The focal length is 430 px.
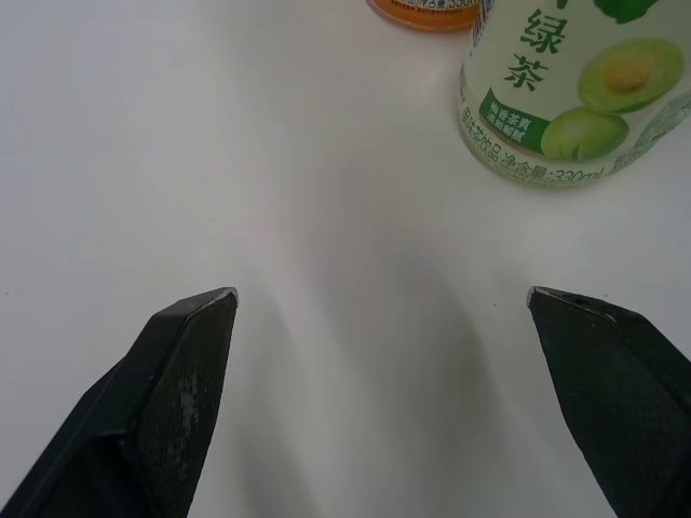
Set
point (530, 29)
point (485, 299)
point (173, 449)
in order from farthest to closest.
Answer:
1. point (485, 299)
2. point (530, 29)
3. point (173, 449)

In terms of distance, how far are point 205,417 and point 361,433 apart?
4.9 cm

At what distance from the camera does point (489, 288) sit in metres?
0.12

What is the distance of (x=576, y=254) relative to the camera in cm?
12.3

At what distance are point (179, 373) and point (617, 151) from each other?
11.8cm

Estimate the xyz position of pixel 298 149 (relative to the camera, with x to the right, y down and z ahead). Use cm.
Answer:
(-1.6, -3.8, 14.2)

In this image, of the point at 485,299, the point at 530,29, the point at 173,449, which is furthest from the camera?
the point at 485,299

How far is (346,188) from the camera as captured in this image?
137 millimetres

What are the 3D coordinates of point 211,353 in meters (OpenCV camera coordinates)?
(-0.026, 0.018, 0.083)

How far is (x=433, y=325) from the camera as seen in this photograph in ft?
0.39

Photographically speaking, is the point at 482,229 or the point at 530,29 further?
the point at 482,229

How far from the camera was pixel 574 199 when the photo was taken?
0.420 ft

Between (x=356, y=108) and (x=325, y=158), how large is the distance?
22mm

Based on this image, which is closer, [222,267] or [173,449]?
[173,449]

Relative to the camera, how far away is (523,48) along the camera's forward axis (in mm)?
96

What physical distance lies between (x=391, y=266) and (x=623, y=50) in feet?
0.24

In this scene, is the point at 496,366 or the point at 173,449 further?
the point at 496,366

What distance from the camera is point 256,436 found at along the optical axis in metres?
0.11

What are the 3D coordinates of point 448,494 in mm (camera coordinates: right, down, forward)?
(25, 58, 105)

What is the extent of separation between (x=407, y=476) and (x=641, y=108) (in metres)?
0.11

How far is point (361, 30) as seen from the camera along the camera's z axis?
156mm

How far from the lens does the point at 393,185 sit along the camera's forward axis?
5.34 inches

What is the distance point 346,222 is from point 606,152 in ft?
0.24
